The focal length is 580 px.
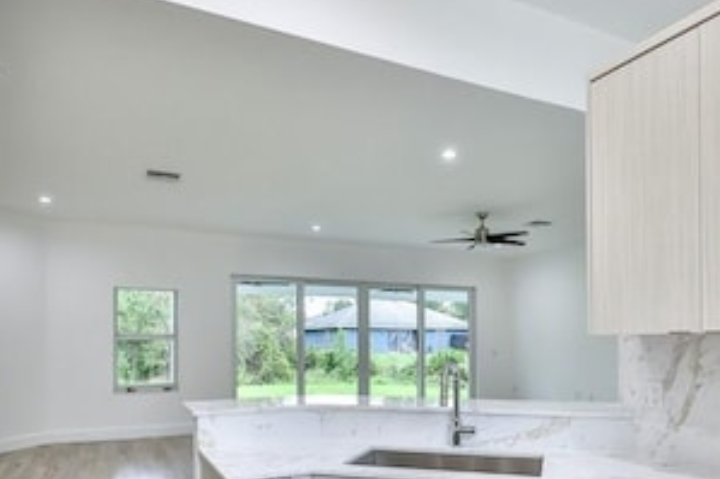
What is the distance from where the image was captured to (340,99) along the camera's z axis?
379 cm

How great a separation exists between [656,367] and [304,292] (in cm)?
698

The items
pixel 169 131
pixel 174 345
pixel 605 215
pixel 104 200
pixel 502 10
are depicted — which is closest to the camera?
pixel 605 215

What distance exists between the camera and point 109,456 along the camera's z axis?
655 cm

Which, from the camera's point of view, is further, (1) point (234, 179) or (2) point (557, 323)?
(2) point (557, 323)

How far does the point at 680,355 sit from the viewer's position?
7.27 feet

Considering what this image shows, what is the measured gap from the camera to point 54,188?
6289 mm

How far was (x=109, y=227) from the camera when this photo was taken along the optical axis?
803 centimetres

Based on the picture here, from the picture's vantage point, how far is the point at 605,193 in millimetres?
2236

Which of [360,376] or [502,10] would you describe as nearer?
[502,10]

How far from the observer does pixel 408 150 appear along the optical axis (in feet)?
15.7

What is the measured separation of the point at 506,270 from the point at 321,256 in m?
3.55

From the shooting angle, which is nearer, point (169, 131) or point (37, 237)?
point (169, 131)

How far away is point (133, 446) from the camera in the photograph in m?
7.14

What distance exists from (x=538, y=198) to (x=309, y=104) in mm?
3341

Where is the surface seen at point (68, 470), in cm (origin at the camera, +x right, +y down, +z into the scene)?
(-301, 244, 585)

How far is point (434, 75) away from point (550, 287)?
689 cm

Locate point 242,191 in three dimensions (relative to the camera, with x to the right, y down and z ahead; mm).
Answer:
(-1183, -416, 6200)

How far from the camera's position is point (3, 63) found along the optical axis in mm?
3489

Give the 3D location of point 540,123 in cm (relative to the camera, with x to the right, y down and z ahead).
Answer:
(126, -75, 410)

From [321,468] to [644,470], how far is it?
1.20m

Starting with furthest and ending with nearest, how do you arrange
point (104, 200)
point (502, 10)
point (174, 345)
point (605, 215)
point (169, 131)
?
point (174, 345) > point (104, 200) > point (169, 131) > point (502, 10) > point (605, 215)

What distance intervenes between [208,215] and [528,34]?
483cm
